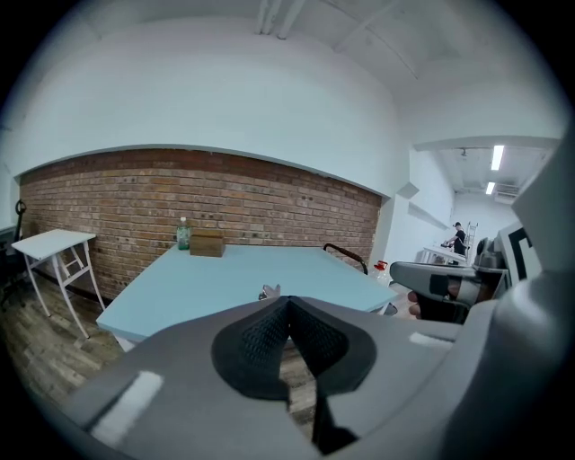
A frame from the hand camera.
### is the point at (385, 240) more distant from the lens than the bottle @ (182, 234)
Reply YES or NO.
YES

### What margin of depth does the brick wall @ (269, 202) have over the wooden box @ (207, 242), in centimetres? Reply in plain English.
Along the depth axis, the brick wall @ (269, 202) lies beyond the wooden box @ (207, 242) by 33.5 centimeters.

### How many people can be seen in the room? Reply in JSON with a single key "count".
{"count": 1}

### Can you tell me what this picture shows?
A wide-angle view over a gripper's dark fingers shows a light blue table with a bottle and a brown box on it, in a white room with a brick lower wall and a person in the background on the right.

